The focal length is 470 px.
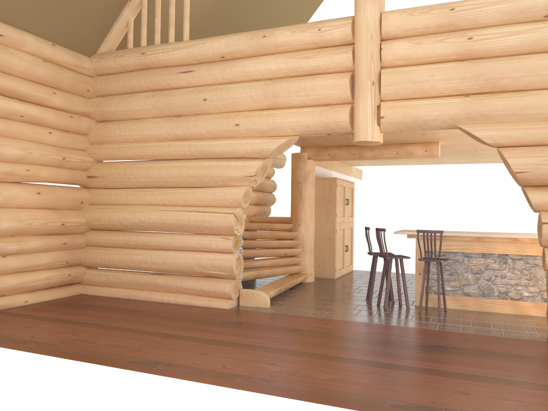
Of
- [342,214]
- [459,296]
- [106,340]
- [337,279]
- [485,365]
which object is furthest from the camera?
[342,214]

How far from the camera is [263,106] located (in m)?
7.55

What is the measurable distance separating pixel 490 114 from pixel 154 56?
18.1 feet

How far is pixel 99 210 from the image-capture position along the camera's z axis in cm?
865

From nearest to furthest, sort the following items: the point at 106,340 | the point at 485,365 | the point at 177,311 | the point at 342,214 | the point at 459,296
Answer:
the point at 485,365
the point at 106,340
the point at 177,311
the point at 459,296
the point at 342,214

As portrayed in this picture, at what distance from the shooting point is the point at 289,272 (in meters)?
10.0

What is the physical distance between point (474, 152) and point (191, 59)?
7039 mm

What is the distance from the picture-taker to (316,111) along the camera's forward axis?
7142mm

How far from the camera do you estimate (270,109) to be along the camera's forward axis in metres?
7.53

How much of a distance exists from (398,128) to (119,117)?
16.5 ft

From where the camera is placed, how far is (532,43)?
20.0ft

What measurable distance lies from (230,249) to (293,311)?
4.60 ft

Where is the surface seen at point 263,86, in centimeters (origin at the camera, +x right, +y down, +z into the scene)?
(-16, -187, 745)

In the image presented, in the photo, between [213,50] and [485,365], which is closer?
[485,365]

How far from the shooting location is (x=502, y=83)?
619 cm

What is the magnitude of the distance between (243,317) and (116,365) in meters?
2.49

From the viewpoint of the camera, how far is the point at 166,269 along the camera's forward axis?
8.10 meters

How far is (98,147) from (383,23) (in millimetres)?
5440

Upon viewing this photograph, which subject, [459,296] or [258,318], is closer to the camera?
[258,318]

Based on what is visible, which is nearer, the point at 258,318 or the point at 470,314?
the point at 258,318

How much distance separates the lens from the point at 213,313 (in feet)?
23.7

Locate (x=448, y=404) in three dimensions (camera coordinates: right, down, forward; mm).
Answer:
(1439, 1643, 3921)

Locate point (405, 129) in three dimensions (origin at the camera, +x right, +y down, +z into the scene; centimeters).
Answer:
(186, -108, 673)
